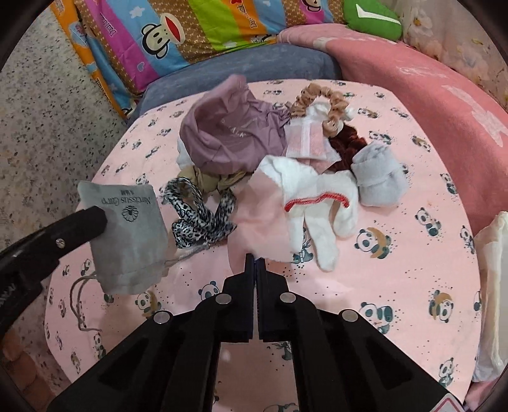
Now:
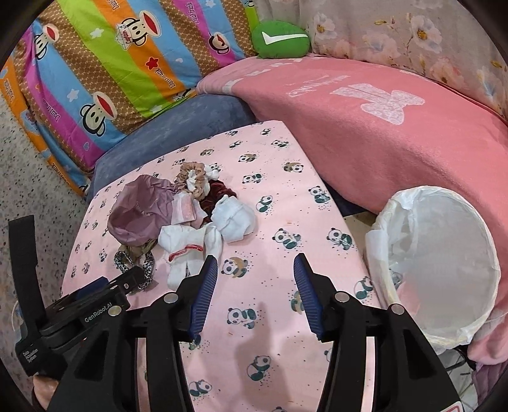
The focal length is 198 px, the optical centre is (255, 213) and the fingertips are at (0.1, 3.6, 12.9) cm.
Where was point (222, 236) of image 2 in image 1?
[361, 194]
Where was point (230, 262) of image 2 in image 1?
[368, 234]
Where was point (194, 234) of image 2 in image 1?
[332, 179]
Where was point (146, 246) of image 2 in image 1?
[228, 179]
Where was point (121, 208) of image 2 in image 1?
[217, 104]
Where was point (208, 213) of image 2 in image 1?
[342, 158]
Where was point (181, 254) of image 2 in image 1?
[307, 204]
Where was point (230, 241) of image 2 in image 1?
[371, 204]
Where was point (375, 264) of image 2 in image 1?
[493, 277]
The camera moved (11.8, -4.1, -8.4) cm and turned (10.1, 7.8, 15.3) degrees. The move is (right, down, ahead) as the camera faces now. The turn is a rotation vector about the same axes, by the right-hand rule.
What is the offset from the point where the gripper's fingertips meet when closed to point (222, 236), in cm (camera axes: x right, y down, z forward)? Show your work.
Match in image 1: (361, 194)
Lens distortion: too large to triangulate
Estimated depth ≈ 25.6 cm
Right of the camera = (x - centre x) × depth / focal length = (222 - 255) × 25.6 / 198 = -4.3 cm
Down from the camera = (y - centre y) × depth / focal length = (236 - 213) × 25.6 / 198 = 3.0 cm
From the fingertips = (right, down, depth) - fingertips = (-4.3, 3.0, 25.6) - (0.1, 3.6, 12.9) = (-4.4, -0.6, 12.7) cm
Is that point where the fingertips would close? no
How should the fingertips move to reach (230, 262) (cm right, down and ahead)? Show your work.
Match in image 1: (368, 234)
Lens distortion: too large to triangulate
Estimated depth ≈ 25.0 cm
Right of the camera ≈ -3.2 cm
Down from the camera ≈ 6.4 cm
From the fingertips = (right, down, depth) - fingertips = (-3.2, 6.4, 25.0) - (0.1, 3.6, 12.9) = (-3.3, 2.8, 12.1) cm
Is that point where the fingertips would close? no
